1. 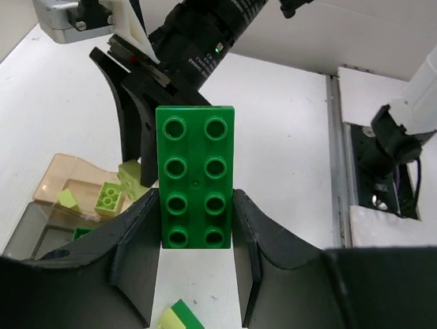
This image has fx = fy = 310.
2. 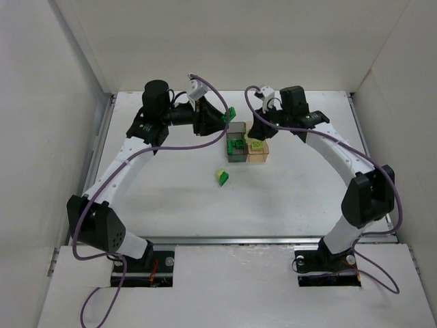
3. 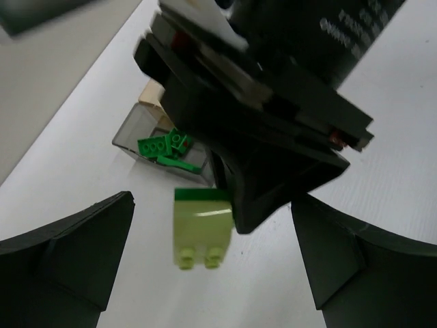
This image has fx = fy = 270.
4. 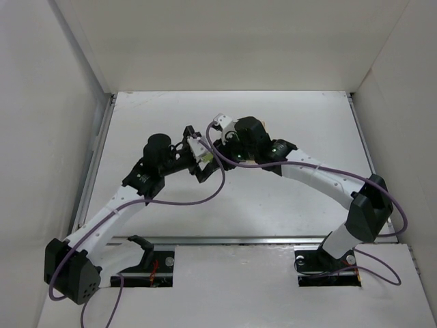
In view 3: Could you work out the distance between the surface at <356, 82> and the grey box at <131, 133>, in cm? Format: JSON {"answer_cm": 36.8}
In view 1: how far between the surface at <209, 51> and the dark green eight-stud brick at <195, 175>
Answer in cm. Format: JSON {"answer_cm": 15.7}
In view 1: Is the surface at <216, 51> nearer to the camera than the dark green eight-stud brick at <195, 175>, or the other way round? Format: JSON {"answer": "dark green eight-stud brick at <195, 175>"}
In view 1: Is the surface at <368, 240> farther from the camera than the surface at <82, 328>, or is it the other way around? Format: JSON {"answer": "surface at <368, 240>"}
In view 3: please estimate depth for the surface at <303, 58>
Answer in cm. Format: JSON {"answer_cm": 9.1}
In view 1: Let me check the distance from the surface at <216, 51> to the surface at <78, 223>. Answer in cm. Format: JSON {"answer_cm": 32.9}
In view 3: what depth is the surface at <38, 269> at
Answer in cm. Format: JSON {"answer_cm": 7.5}
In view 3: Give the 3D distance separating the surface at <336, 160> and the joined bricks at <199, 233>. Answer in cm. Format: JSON {"answer_cm": 8.1}
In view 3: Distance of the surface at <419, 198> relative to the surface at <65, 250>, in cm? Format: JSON {"answer_cm": 38.5}
